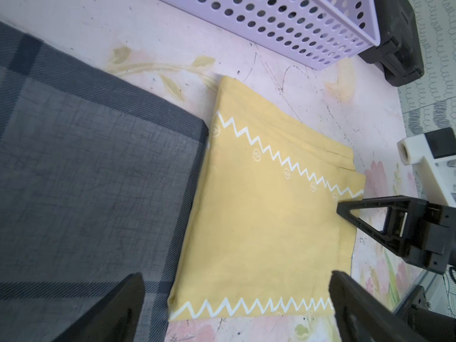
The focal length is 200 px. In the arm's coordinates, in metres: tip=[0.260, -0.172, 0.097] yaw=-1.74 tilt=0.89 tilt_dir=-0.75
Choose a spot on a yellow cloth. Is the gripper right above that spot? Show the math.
Yellow cloth: at (268, 237)
Where the gripper would land: (189, 263)
Error right in the picture ≈ 0.083 m
Error up in the picture ≈ 0.014 m
Picture right, in the arm's axes = (cos(yaw), sin(yaw)) = (cos(-1.74), sin(-1.74)) = (-0.168, -0.986)
Picture up, in the arm's axes = (-sin(yaw), cos(yaw)) = (0.986, -0.168)
Move = error right · picture right + error up · picture up = 0.083 · (-0.168, -0.986) + 0.014 · (0.986, -0.168) = (0.000, -0.084) m
New position = tip + move = (0.260, -0.172) + (0.000, -0.084) = (0.260, -0.256) m
Distance to move = √(0.000² + (-0.084)²) = 0.084 m
Lined up (within 0.02 m)? 0.084 ≥ 0.02, so no
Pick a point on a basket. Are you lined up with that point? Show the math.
Basket: at (317, 32)
Where the gripper would land: (189, 263)
Error right in the picture ≈ 0.126 m
Error up in the picture ≈ 0.229 m
Picture right, in the arm's axes = (cos(yaw), sin(yaw)) = (cos(-1.74), sin(-1.74)) = (-0.168, -0.986)
Picture up, in the arm's axes = (-sin(yaw), cos(yaw)) = (0.986, -0.168)
Move = error right · picture right + error up · picture up = 0.126 · (-0.168, -0.986) + 0.229 · (0.986, -0.168) = (0.205, -0.163) m
New position = tip + move = (0.260, -0.172) + (0.205, -0.163) = (0.465, -0.335) m
Distance to move = √(0.205² + (-0.163)²) = 0.262 m
Lined up (within 0.02 m)? 0.262 ≥ 0.02, so no
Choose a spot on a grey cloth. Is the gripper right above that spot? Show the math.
Grey cloth: at (80, 155)
Where the gripper would land: (189, 263)
Error right in the picture ≈ -0.074 m
Error up in the picture ≈ 0.065 m
Picture right, in the arm's axes = (cos(yaw), sin(yaw)) = (cos(-1.74), sin(-1.74)) = (-0.168, -0.986)
Picture up, in the arm's axes = (-sin(yaw), cos(yaw)) = (0.986, -0.168)
Move = error right · picture right + error up · picture up = -0.074 · (-0.168, -0.986) + 0.065 · (0.986, -0.168) = (0.077, 0.062) m
New position = tip + move = (0.260, -0.172) + (0.077, 0.062) = (0.337, -0.110) m
Distance to move = √(0.077² + 0.062²) = 0.099 m
Lined up (within 0.02 m)? 0.099 ≥ 0.02, so no
